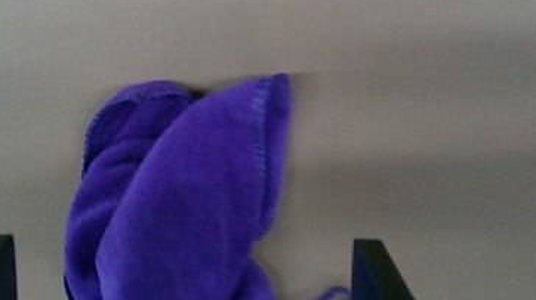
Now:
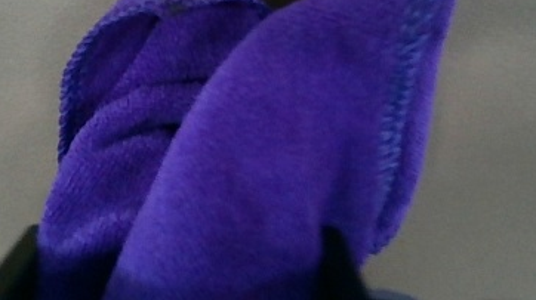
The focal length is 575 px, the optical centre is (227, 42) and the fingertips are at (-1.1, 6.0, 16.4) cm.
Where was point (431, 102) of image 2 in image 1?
[283, 149]
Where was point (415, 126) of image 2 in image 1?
[273, 163]
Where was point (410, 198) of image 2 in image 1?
[275, 204]
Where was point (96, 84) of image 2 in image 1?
[104, 137]
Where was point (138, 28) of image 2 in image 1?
[126, 107]
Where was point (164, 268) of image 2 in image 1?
[132, 231]
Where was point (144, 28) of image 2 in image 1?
[129, 107]
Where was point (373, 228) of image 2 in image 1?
[257, 221]
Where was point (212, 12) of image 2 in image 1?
[165, 100]
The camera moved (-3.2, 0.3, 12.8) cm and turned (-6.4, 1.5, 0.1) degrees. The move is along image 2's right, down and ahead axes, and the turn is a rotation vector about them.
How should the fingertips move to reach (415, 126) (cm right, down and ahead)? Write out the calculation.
In image 1: (273, 163)
Lens distortion: small
With the camera's turn undone = (273, 163) rotated by (6.4, -1.5, -0.1) degrees = (257, 97)
Disparity in x = 257 - 415 = -158 px
Pixels from centre = 257 - 227 = 30 px
Depth = (focal length * move right - pixels from centre * move ahead) / disparity = (575 * (-3.2) - 30 * 12.8) / (-158) = (-1840 - 384) / (-158) = -2224 / (-158) = 14.1 cm
Right of the camera = (x - centre x) * depth / focal length = (415 - 227) * 14.1 / 575 = 4.6 cm
Down from the camera = (y - centre y) * depth / focal length = (126 - 42) * 14.1 / 575 = 2.1 cm
Offset = (right, down, depth) - fingertips = (4.6, 2.1, 14.1) - (-1.1, 6.0, 16.4) = (5.7, -3.9, -2.3) cm
If I closed now, would that point be between the fingertips? no
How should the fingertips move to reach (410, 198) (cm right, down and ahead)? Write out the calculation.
In image 1: (275, 204)
Lens distortion: small
With the camera's turn undone = (275, 204) rotated by (6.4, -1.5, -0.1) degrees = (259, 136)
Disparity in x = 259 - 410 = -151 px
Pixels from centre = 259 - 227 = 32 px
Depth = (focal length * move right - pixels from centre * move ahead) / disparity = (575 * (-3.2) - 32 * 12.8) / (-151) = (-1840 - 409.6) / (-151) = -2249.6 / (-151) = 14.9 cm
Right of the camera = (x - centre x) * depth / focal length = (410 - 227) * 14.9 / 575 = 4.7 cm
Down from the camera = (y - centre y) * depth / focal length = (198 - 42) * 14.9 / 575 = 4.0 cm
Offset = (right, down, depth) - fingertips = (4.7, 4.0, 14.9) - (-1.1, 6.0, 16.4) = (5.8, -2.0, -1.5) cm
If I closed now, would that point be between the fingertips? no
